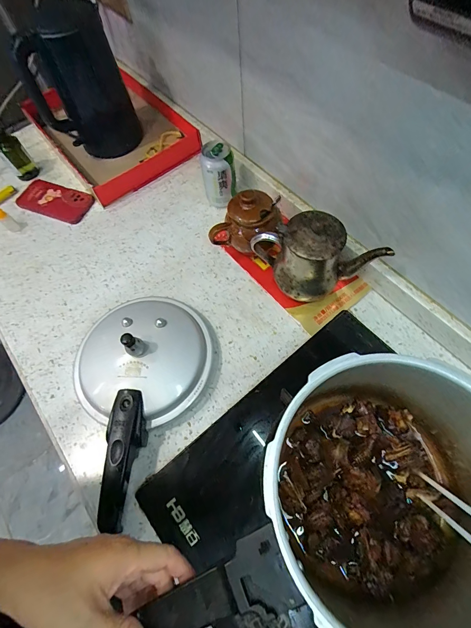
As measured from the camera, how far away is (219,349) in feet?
1.753

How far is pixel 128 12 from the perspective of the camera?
724 mm

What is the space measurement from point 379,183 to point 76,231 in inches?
22.50

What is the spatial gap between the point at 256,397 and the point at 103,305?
12.70 inches

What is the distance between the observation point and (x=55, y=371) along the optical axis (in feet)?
1.743

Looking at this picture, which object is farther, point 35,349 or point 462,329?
point 35,349

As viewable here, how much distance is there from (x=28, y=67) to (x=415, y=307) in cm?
88.3

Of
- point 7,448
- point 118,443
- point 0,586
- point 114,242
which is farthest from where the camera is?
point 7,448

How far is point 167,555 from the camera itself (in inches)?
10.11

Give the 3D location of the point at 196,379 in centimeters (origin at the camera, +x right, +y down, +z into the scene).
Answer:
(-5.9, 9.9, 48.5)

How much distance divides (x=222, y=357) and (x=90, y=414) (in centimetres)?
22.6

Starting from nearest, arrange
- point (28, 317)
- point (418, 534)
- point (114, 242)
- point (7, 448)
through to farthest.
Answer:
point (418, 534) < point (28, 317) < point (114, 242) < point (7, 448)

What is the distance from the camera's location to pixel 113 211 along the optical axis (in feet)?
2.206

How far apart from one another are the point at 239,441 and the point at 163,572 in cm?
21.6

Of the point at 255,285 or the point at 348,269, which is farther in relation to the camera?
the point at 255,285

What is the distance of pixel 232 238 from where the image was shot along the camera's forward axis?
600 mm

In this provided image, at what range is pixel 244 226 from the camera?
53.7cm

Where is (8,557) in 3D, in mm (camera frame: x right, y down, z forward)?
(-169, 180, 236)

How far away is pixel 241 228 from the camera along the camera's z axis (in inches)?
21.62

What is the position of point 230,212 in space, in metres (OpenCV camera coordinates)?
(-0.009, -0.174, 0.546)

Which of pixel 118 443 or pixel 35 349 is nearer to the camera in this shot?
pixel 118 443

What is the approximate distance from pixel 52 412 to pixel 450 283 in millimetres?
629

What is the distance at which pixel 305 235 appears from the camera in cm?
45.9
